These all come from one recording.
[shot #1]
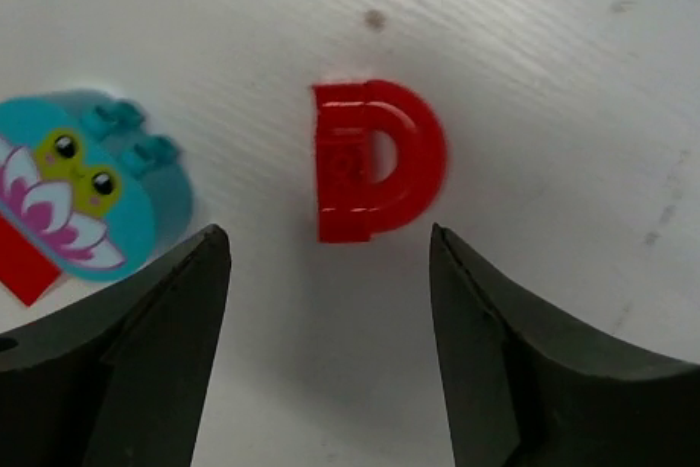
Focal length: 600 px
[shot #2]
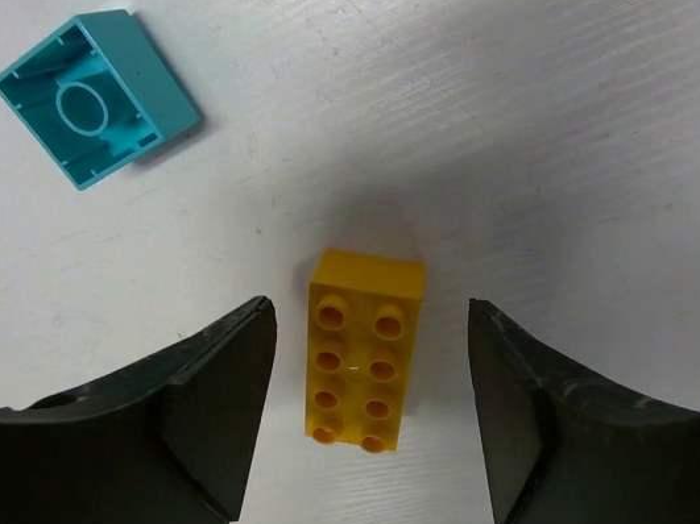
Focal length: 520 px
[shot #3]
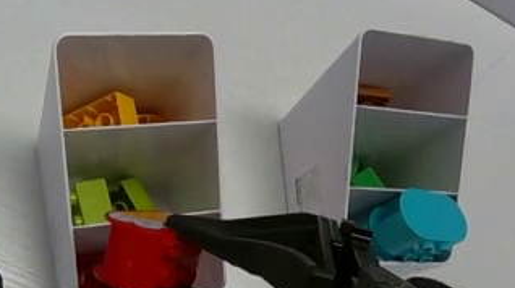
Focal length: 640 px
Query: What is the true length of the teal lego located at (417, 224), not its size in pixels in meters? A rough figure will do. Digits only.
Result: 0.07
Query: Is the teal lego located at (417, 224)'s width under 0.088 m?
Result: Yes
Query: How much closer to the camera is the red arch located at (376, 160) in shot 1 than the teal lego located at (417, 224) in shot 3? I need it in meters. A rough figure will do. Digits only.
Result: 0.23
